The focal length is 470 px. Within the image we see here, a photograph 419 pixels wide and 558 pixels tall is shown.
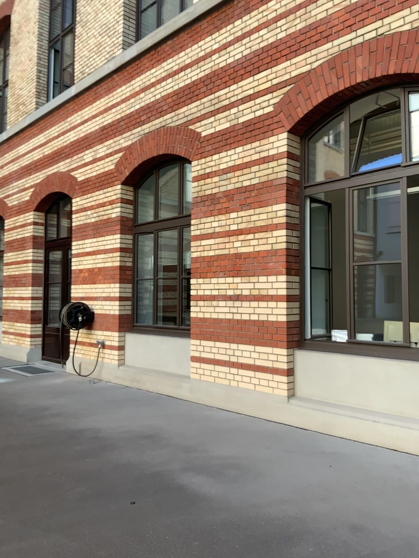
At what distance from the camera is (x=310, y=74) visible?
16.3ft

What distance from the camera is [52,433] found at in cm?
454

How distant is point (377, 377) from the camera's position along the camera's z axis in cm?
438

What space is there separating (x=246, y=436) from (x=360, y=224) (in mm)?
2368

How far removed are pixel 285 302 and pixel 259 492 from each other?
2.15 meters

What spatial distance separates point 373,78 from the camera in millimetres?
4367

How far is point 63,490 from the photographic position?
10.9ft

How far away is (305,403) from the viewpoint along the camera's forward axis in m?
4.84

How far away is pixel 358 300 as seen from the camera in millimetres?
4758

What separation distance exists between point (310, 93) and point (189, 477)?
12.7 ft

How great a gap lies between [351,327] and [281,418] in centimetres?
119

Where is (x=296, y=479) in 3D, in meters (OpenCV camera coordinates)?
(0.63, 1.49, 3.45)

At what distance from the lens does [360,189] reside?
473 centimetres

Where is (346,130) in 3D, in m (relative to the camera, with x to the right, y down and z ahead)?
(1.45, -1.55, 4.97)

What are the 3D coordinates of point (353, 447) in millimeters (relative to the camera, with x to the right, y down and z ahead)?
(1253, 1485, 4109)

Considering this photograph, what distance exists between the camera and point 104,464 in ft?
12.4

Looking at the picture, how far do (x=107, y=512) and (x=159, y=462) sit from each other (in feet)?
2.86
